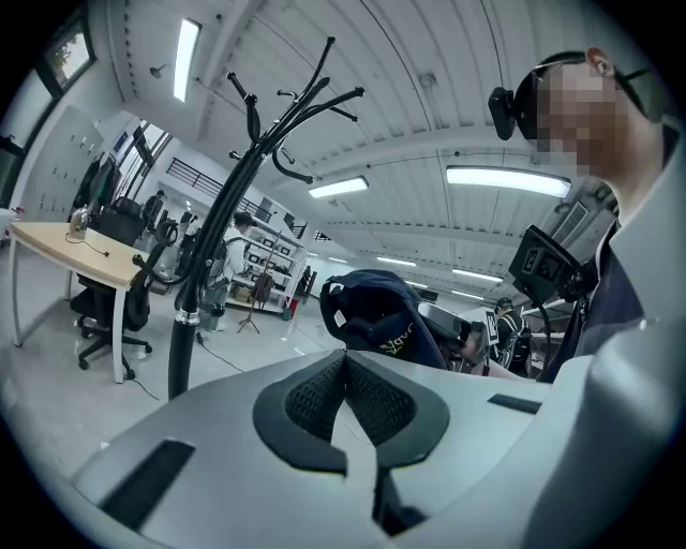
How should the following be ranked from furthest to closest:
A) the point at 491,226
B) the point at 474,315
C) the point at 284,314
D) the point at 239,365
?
the point at 284,314
the point at 491,226
the point at 239,365
the point at 474,315

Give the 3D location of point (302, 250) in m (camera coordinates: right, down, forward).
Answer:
(-1.031, -0.576, 3.987)

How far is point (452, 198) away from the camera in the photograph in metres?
1.956

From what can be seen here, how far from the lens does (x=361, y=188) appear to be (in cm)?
199.3

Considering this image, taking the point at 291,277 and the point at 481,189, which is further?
the point at 291,277

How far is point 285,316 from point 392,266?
10.423 ft

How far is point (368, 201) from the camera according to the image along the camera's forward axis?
9.454 ft

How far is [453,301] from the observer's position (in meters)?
4.242

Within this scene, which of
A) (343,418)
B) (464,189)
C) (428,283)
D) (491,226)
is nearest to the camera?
(343,418)

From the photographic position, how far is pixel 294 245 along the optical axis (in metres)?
3.832

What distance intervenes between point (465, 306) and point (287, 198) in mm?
5672

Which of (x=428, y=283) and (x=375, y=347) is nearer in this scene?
(x=375, y=347)

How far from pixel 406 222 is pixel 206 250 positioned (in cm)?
336.9

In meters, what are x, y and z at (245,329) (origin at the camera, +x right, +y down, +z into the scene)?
(-1.540, 0.894, 2.254)

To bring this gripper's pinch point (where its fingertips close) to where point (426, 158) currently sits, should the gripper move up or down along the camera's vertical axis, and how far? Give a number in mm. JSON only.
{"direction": "up", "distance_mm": 1402}

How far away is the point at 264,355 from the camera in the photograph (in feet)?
5.933

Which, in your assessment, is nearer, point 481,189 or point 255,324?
point 481,189

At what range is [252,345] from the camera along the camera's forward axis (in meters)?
1.911

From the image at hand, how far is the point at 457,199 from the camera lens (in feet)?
6.350

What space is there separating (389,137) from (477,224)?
197.4cm

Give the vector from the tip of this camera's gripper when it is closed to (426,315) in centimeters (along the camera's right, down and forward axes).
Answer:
(10.6, 0.6, 9.6)

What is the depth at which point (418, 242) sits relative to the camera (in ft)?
11.898

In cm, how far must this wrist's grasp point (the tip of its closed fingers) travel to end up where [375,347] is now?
15.7

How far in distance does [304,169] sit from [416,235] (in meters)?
2.452

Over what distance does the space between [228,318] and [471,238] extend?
4397 mm

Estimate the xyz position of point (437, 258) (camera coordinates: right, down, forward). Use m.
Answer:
(2.526, -0.382, 3.986)

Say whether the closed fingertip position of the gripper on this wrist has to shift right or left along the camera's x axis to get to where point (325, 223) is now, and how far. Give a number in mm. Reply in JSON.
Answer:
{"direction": "left", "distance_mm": 520}
